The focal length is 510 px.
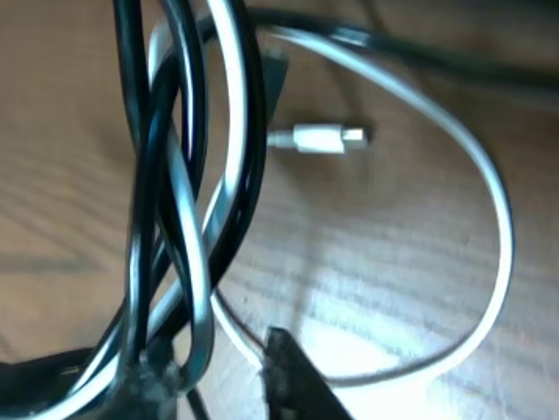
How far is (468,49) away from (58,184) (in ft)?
0.594

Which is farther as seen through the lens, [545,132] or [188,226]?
[545,132]

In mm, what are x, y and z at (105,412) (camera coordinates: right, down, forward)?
(-23, 27, 66)

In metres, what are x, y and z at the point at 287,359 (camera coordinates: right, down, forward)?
(0.001, 0.025, 0.087)

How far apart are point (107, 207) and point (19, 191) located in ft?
0.199

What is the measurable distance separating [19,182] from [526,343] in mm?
227

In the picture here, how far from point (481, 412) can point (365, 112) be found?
0.100 m

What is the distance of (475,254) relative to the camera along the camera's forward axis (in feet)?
0.536

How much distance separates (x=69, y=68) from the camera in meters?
0.224

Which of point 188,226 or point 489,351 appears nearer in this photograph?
point 188,226

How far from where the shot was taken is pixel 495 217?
0.526 feet

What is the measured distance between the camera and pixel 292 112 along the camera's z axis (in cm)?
18.3

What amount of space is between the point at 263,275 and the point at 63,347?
0.390ft

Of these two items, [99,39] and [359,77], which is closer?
[359,77]

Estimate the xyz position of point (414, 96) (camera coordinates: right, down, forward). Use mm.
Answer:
(41, -36, 166)

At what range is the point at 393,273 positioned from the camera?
0.568 ft

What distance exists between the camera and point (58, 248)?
235mm

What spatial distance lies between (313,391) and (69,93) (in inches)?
7.85

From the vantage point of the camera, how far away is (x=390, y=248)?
17.3cm

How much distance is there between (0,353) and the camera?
25.9cm

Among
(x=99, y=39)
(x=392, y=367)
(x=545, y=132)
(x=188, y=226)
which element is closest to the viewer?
(x=188, y=226)

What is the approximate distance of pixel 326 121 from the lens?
0.586 ft

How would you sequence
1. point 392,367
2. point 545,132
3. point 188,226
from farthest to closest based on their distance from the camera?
point 392,367 > point 545,132 > point 188,226
